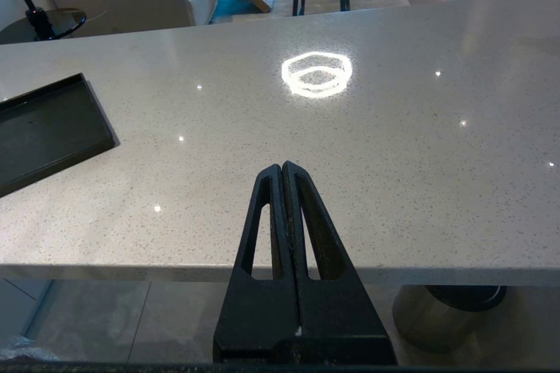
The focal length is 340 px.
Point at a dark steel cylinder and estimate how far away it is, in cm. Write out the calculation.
Position in the image: (441, 311)
Opposite edges: (393, 318), (486, 319)
Span in the image = √((486 − 393)² + (319 − 318)²) = 93 px
Physical span ≈ 24.5 cm
Distance = focal length × physical span ÷ span in the image = 340 × 24.5 ÷ 93 = 89.6 cm
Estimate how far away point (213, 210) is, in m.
0.38
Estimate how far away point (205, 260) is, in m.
0.34
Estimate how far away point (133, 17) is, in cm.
203.3
